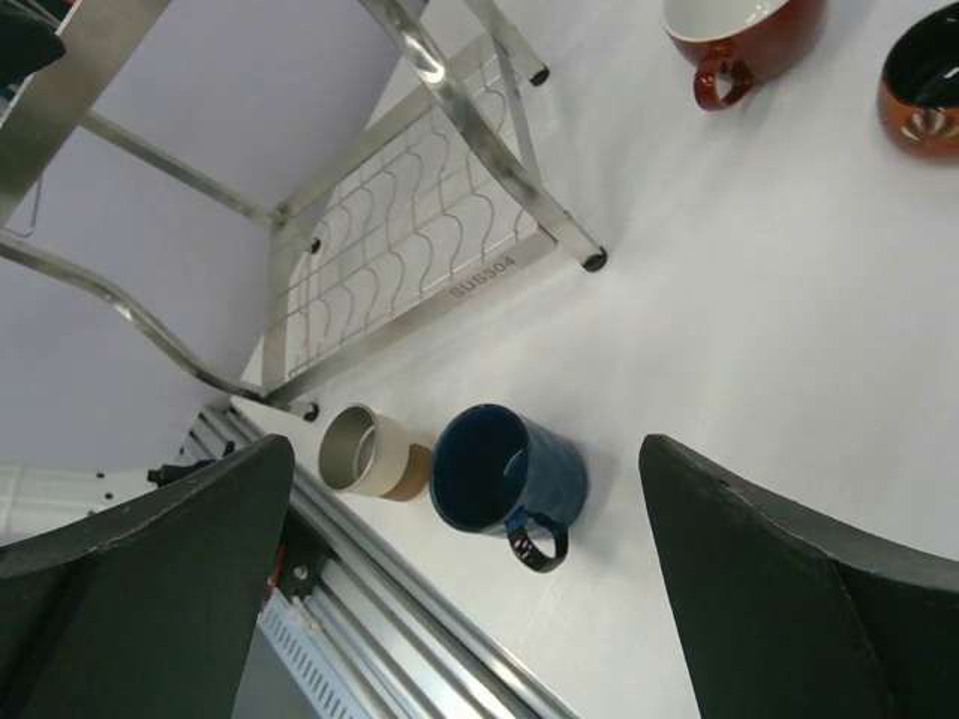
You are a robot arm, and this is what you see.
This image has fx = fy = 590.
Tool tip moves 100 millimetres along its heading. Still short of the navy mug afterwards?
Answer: yes
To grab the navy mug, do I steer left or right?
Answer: right
